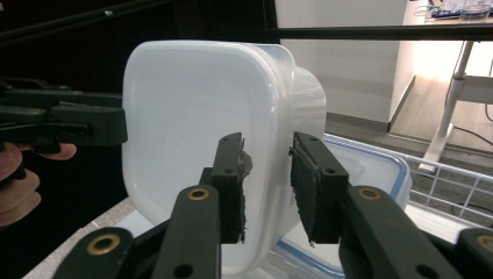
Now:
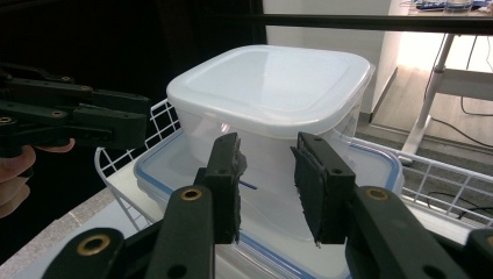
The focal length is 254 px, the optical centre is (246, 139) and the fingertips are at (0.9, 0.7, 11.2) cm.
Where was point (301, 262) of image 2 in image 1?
[318, 255]
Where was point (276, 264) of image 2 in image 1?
[296, 258]
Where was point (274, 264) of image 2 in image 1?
[295, 258]
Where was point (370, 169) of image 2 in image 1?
[380, 173]
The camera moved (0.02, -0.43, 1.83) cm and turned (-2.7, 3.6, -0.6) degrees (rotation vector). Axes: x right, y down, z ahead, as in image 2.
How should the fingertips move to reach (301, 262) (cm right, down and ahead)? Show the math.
In image 1: (318, 255)
Lens distortion: small
Without the rotation = (318, 255) rotated by (2.7, -3.6, 0.6) degrees = (299, 240)
Shift in y = 240 - 262 = -22 px
Pixels from centre = 240 - 139 = 101 px
Depth = (focal length * move down - pixels from centre * move ahead) / shift = (254 * (-0.43) - 101 * 1.83) / (-22) = (-109.22 - 184.83) / (-22) = -294.05 / (-22) = 13.4 cm
Right of the camera = (x - centre x) * depth / focal length = (301 - 246) * 13.4 / 254 = 2.9 cm
Down from the camera = (y - centre y) * depth / focal length = (262 - 139) * 13.4 / 254 = 6.5 cm
Offset = (right, down, depth) - fingertips = (2.9, 6.5, 13.4) - (0.9, 0.7, 11.2) = (2.0, 5.8, 2.2) cm
Between the fingers? no
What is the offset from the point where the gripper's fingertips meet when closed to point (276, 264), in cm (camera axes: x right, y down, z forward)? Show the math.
In image 1: (296, 258)
Lens distortion: small
Without the rotation = (296, 258) rotated by (2.7, -3.6, 0.6) degrees = (278, 243)
Shift in y = 243 - 264 = -21 px
Pixels from centre = 243 - 139 = 104 px
Depth = (focal length * move down - pixels from centre * move ahead) / shift = (254 * (-0.43) - 104 * 1.83) / (-21) = (-109.22 - 190.32) / (-21) = -299.54 / (-21) = 14.3 cm
Right of the camera = (x - centre x) * depth / focal length = (276 - 246) * 14.3 / 254 = 1.7 cm
Down from the camera = (y - centre y) * depth / focal length = (264 - 139) * 14.3 / 254 = 7.0 cm
Offset = (right, down, depth) - fingertips = (1.7, 7.0, 14.3) - (0.9, 0.7, 11.2) = (0.8, 6.3, 3.1) cm
Between the fingers? no
